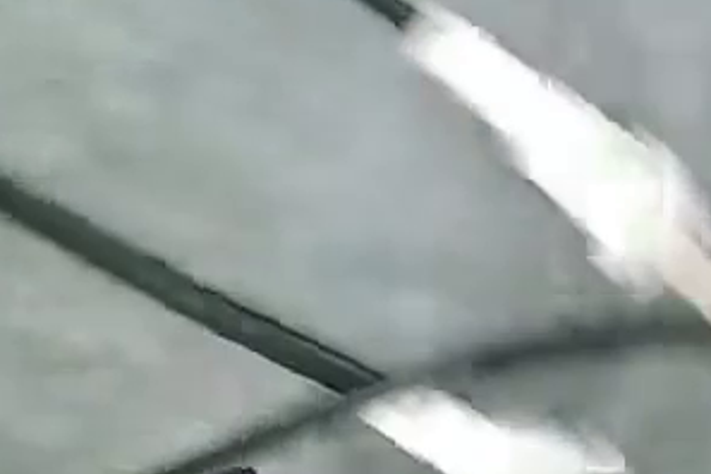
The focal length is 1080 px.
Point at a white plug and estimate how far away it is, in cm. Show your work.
Pixel: (535, 123)
Edges: (553, 202), (629, 132)
Size in the image = √((629 − 553)² + (202 − 132)²) = 103 px
True size ≈ 1.4 cm
Distance from the camera = focal length × true size ÷ size in the image = 1080 × 1.4 ÷ 103 = 14.7 cm
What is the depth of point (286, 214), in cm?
15.1
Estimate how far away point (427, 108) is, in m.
0.148
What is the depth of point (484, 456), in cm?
15.9
